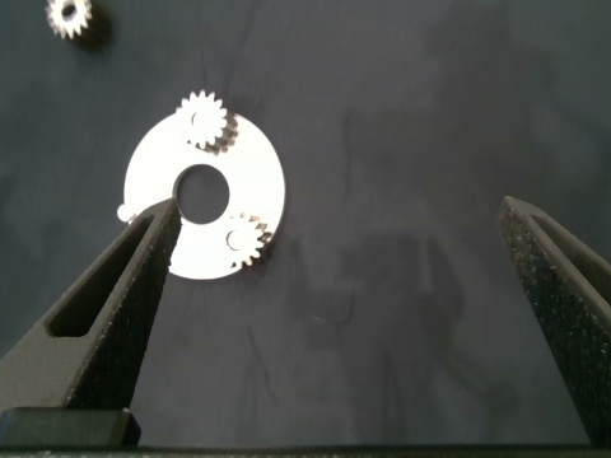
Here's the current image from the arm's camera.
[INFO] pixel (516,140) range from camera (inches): 12
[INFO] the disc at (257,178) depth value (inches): 13
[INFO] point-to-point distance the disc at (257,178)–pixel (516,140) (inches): 8
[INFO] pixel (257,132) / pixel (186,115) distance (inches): 2
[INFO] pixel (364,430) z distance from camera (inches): 12
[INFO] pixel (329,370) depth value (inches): 13
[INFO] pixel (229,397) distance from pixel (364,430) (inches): 4
